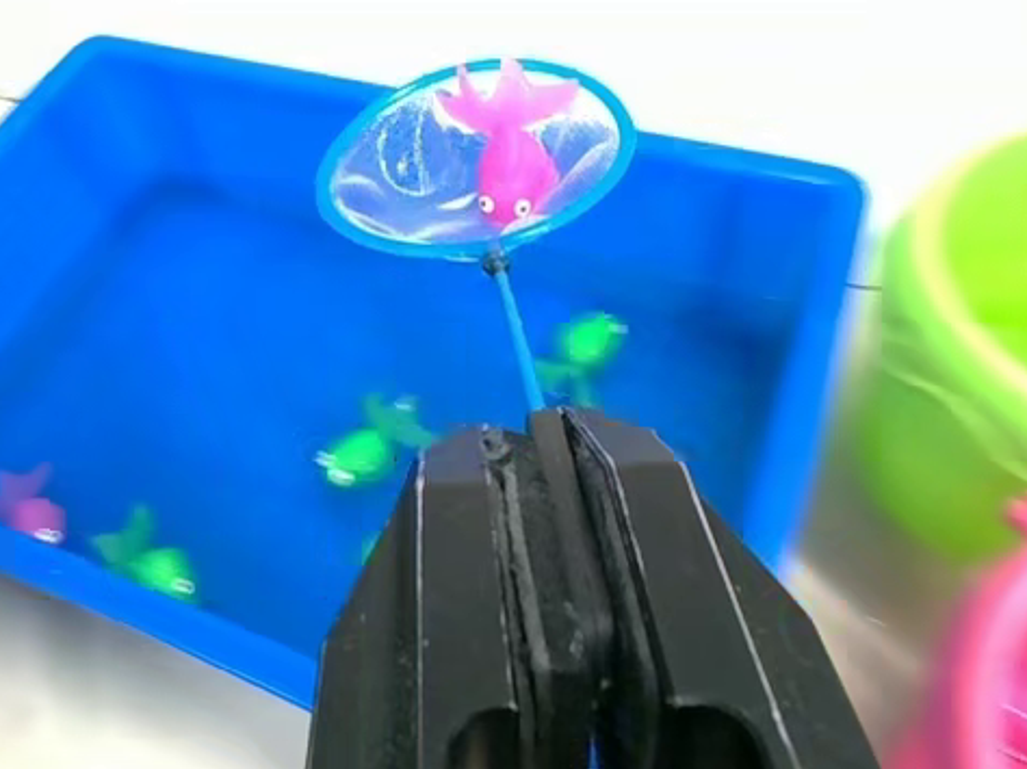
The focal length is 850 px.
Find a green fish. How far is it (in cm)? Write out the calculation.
Pixel: (362, 458)
Edges: (326, 473), (415, 408)
Size in pixels = √((415 - 326)² + (473 - 408)²) = 110 px
Actual size ≈ 3.7 cm
Depth = focal length · actual size / size in pixels = 850 · 3.7 / 110 = 28.6 cm
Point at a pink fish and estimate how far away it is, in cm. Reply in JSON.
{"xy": [516, 165], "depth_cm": 20.1}
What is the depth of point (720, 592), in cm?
6.2
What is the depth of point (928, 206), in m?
0.217
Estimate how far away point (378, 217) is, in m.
0.198
